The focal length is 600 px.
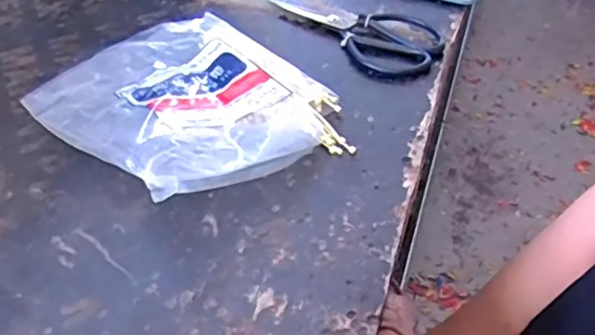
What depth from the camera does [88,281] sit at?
1.429 feet

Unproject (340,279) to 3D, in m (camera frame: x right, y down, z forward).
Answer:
(0.031, 0.078, 0.422)

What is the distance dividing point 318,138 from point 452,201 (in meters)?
0.721

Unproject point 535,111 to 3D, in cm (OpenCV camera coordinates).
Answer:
(54.8, -12.9, 134.0)

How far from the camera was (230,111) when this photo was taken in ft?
1.691

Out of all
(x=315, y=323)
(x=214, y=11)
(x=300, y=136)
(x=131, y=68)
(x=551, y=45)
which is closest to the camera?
(x=315, y=323)

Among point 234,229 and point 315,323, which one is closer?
point 315,323

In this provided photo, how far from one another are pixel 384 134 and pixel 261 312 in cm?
19.6

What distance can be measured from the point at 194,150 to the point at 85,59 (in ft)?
0.769

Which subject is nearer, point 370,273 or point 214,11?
point 370,273

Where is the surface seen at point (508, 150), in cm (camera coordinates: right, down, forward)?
(45.4, -3.6, 125.9)

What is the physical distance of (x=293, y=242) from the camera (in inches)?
17.60

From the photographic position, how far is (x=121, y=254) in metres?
0.451

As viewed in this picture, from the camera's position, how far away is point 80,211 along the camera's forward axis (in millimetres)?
479

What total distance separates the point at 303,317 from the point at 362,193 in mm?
116

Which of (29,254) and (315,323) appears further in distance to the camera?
(29,254)

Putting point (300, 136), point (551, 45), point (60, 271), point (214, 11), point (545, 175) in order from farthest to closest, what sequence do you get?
point (551, 45) > point (545, 175) > point (214, 11) > point (300, 136) > point (60, 271)

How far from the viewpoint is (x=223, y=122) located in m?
0.503

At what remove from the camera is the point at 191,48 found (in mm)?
604

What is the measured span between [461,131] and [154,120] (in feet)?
3.093

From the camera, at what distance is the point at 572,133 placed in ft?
4.212

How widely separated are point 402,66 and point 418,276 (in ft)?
1.882

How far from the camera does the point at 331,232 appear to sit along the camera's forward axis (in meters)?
0.452
